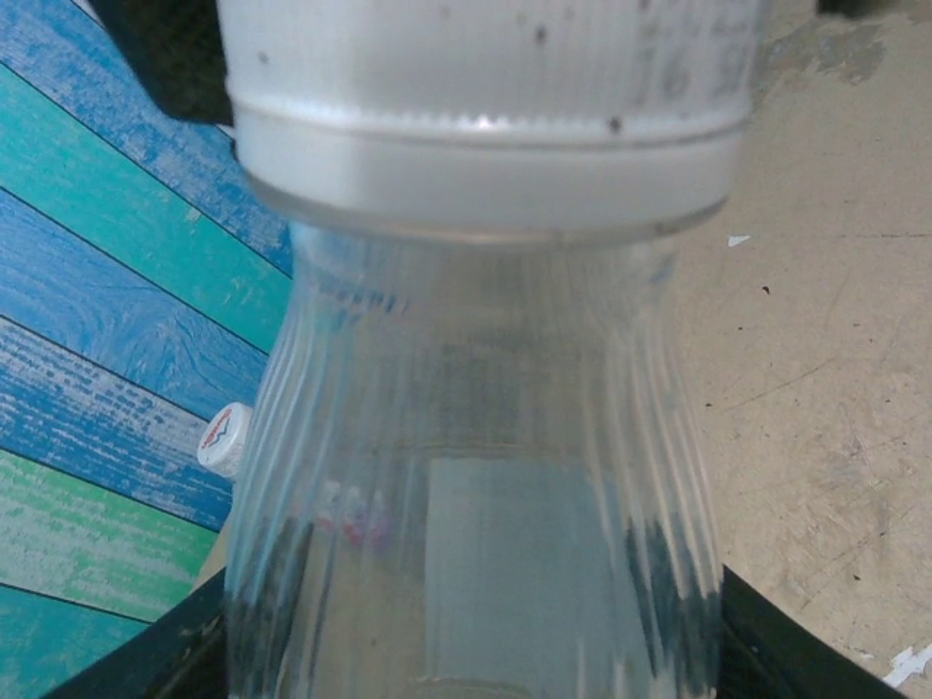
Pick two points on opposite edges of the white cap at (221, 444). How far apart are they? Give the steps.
Physical span ≈ 3.1 cm
Edge pixels: (215, 472), (230, 404)
Apparent span = √((230 - 215)² + (472 - 404)²) = 70 px
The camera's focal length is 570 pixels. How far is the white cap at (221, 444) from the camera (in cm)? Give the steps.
Depth = focal length · physical span / apparent span = 570 · 3.1 / 70 = 25.2 cm
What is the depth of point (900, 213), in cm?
30.3
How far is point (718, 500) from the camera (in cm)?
28.3
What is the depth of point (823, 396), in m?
0.28
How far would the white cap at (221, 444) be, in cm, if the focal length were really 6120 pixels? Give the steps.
Depth = focal length · physical span / apparent span = 6120 · 3.1 / 70 = 271.0 cm
